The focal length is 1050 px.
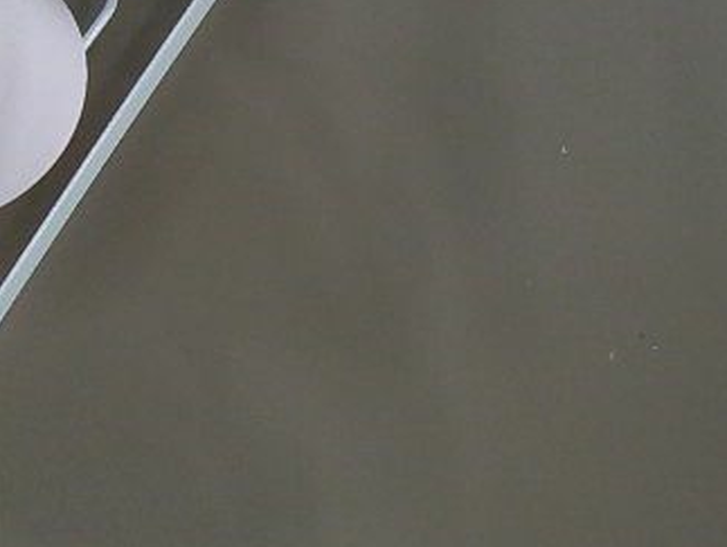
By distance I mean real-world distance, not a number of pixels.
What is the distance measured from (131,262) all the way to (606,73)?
0.584 ft

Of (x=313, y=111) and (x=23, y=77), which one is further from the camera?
(x=313, y=111)

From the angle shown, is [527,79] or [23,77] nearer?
[23,77]

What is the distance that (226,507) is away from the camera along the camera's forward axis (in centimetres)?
35.2

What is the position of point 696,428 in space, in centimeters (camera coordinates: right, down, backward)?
(11.4, 5.3, -35.3)

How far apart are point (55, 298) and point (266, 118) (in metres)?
0.094

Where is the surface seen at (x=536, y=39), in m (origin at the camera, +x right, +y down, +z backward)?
(0.062, -0.083, -0.369)

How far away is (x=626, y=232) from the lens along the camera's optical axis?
36.1cm

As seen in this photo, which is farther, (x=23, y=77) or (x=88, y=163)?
(x=88, y=163)

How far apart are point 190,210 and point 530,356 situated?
127 mm

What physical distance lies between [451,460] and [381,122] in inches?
4.69

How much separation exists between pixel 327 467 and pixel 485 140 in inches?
4.92

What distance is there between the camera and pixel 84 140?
0.366m

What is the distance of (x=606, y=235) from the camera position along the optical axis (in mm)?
361

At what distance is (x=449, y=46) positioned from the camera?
369 millimetres

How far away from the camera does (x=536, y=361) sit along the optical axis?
0.356 meters

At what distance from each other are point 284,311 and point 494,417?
80 mm

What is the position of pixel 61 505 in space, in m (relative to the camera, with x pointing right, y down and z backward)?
(-0.099, 0.077, -0.353)

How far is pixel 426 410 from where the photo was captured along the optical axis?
0.355 metres

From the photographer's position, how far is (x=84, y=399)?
356 mm

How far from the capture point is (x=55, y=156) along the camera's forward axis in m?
0.277
